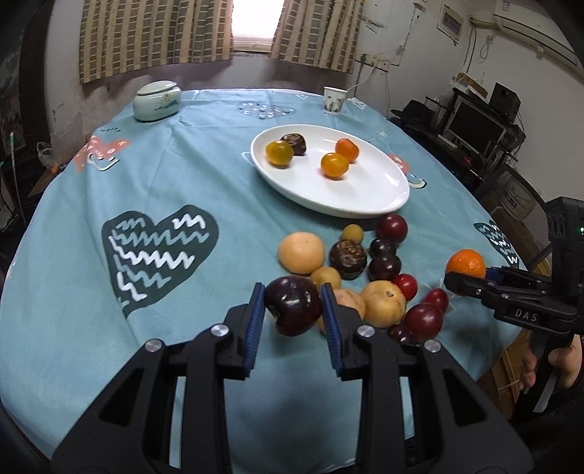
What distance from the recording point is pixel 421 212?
1.089 ft

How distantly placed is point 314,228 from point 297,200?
0.038 meters

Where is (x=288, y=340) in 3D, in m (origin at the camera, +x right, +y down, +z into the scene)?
(-0.002, 0.089, 0.168)

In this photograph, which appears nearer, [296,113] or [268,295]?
[268,295]

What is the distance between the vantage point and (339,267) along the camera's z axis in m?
0.212

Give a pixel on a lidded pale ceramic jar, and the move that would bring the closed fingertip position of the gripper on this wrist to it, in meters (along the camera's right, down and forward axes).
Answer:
(157, 100), offset (-0.318, -0.345, 0.264)

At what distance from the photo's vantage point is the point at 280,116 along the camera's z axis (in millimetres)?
520

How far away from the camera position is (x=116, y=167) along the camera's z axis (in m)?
0.280

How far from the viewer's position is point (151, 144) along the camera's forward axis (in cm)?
34.3

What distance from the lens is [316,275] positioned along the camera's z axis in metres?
0.198

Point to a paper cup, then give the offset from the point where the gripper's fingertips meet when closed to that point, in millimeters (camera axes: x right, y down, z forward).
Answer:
(334,100), offset (126, -421, 443)

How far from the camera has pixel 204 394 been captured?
4.7cm

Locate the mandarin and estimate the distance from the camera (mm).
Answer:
(465,264), 163 mm

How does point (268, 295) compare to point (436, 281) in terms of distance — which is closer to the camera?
point (268, 295)

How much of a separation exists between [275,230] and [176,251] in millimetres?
109

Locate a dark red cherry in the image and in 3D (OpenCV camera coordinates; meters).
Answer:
[292,310], at (0.000, 0.038, 0.104)

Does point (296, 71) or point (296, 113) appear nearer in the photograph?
point (296, 113)

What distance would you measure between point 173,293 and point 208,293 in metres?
0.033

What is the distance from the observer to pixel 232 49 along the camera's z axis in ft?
2.734

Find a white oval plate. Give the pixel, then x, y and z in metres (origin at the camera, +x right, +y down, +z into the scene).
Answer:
[365, 197], at (0.110, -0.051, 0.319)

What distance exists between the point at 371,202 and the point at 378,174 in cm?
9.5

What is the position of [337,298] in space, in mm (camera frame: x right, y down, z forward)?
(35, 51, 164)
